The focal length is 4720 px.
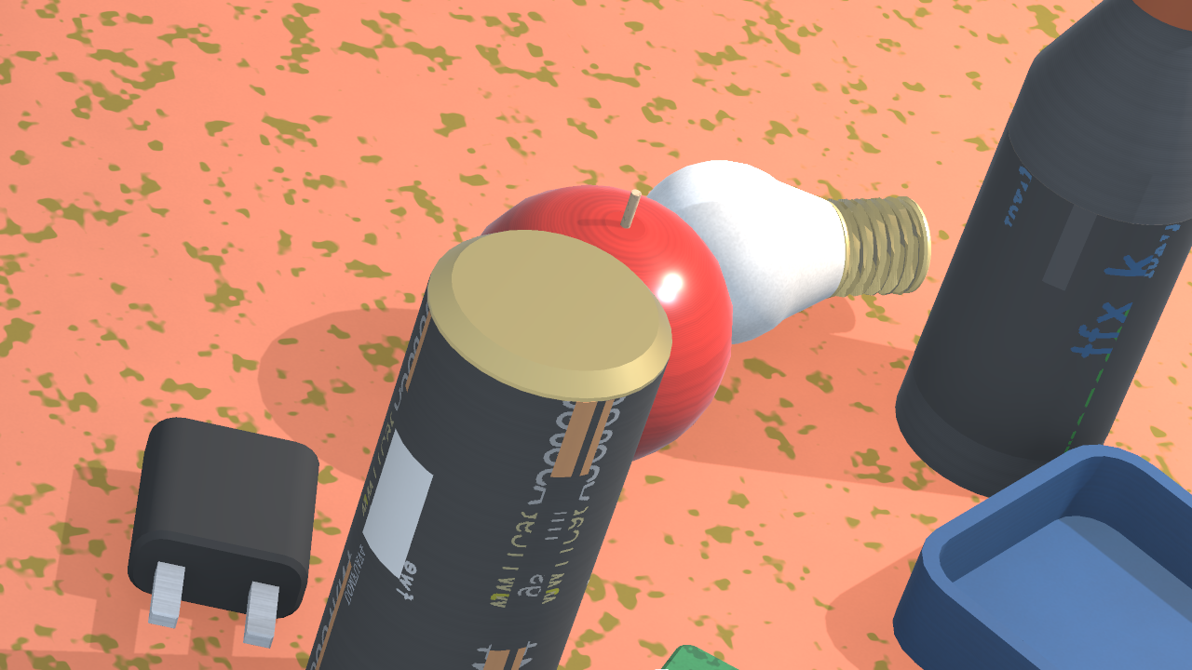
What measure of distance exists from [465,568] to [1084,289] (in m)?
0.218

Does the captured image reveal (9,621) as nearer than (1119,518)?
Yes

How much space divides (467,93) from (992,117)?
15.6cm

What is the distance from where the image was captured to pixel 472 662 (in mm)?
1018

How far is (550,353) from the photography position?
0.974 meters

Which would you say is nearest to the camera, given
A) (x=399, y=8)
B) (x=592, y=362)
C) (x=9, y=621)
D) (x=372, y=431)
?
(x=592, y=362)

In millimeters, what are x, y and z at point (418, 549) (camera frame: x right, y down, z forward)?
(-38, 46, 1003)

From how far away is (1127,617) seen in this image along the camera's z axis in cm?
116.7

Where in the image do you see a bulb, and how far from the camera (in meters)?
(795, 241), 1.188 meters

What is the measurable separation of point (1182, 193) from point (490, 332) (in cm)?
23.2

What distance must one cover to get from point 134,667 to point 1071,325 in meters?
0.252

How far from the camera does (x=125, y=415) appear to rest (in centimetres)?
113.0

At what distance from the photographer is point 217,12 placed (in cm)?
126.5

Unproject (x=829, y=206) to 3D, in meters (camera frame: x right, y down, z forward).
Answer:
(0.060, -0.033, 1.207)

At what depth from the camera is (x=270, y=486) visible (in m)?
1.093

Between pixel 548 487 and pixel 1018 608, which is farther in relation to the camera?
pixel 1018 608

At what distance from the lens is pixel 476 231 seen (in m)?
1.222

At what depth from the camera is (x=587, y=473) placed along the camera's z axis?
0.988 m
